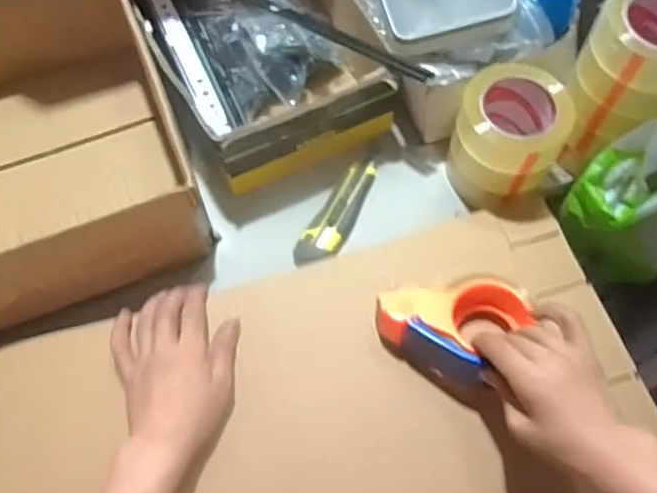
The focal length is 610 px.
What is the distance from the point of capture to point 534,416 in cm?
45.0

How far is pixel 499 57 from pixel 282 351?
409 mm

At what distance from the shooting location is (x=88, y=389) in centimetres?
63.1

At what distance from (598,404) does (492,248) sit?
226 millimetres

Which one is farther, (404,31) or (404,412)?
(404,31)

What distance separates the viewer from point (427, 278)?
614 mm

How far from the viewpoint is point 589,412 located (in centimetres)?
43.9

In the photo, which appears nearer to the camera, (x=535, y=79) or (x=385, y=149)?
(x=535, y=79)

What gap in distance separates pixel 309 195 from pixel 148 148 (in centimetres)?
18.8

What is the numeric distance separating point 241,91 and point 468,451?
1.533ft

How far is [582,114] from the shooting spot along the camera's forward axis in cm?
63.3

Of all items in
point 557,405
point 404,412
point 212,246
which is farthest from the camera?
point 212,246

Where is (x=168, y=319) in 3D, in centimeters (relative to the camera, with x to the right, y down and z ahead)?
(-14.6, 6.7, 57.4)

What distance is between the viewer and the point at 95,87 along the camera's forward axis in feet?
2.421

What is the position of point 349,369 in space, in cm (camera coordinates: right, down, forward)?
(2.2, 11.9, 59.7)

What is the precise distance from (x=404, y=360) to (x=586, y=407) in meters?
0.188

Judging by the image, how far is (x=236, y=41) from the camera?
69.0cm

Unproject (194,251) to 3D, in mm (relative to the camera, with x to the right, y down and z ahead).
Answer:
(-133, 4, 621)

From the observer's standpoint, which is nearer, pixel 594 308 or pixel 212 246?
pixel 594 308

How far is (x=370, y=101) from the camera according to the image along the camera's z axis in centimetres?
65.5

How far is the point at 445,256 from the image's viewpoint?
62.5cm

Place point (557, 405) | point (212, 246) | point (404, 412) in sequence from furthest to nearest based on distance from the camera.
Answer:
point (212, 246) > point (404, 412) > point (557, 405)

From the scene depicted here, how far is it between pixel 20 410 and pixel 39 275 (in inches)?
5.41
